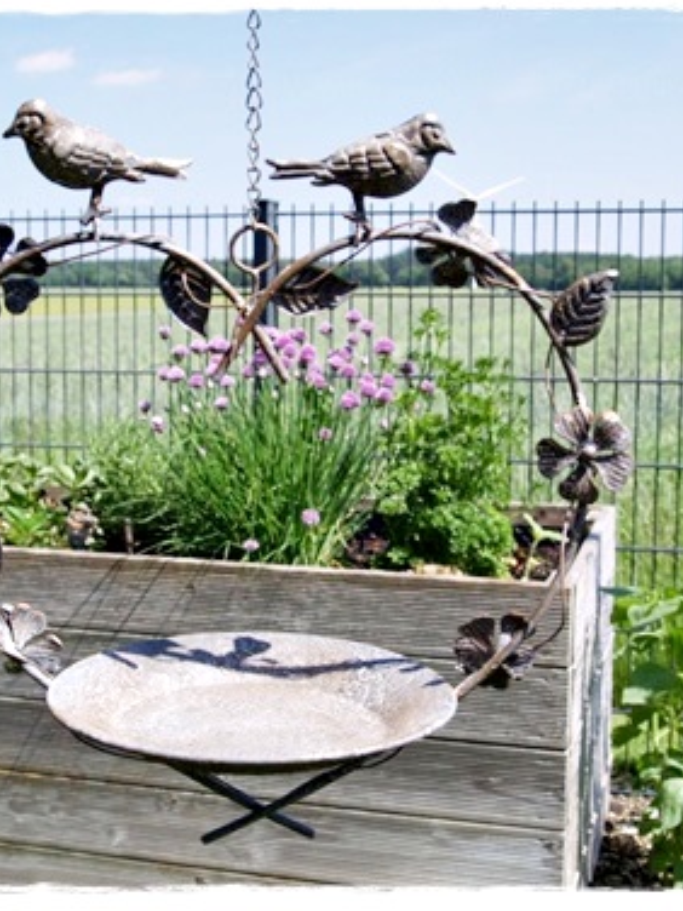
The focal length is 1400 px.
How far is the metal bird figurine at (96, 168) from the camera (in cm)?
173.2
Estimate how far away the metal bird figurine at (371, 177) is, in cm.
168.9
